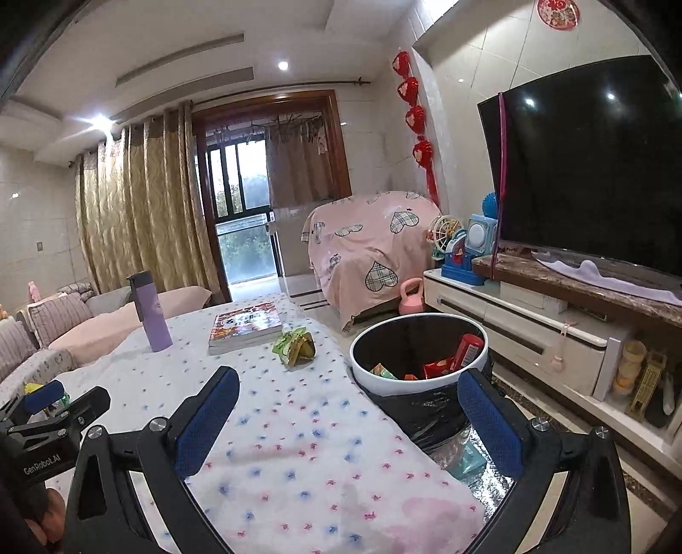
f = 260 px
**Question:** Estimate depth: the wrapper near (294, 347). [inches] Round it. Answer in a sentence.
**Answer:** The wrapper near (294, 347) has a depth from the camera of 16 inches.

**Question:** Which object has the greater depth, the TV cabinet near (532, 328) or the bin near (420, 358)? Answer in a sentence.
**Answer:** Ranking the TV cabinet near (532, 328) and the bin near (420, 358) by depth, the farther comes out as the TV cabinet.

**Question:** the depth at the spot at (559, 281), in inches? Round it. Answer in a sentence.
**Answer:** The spot at (559, 281) has a depth from the camera of 26 inches.

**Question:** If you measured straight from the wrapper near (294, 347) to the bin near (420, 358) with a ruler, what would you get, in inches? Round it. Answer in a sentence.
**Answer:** From the wrapper near (294, 347) to the bin near (420, 358) it is 9 inches.

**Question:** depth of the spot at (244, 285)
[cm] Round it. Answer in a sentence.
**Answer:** Measured from the camera, the spot at (244, 285) is 371 centimeters away.

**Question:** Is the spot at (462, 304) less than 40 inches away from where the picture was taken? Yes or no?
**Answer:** no

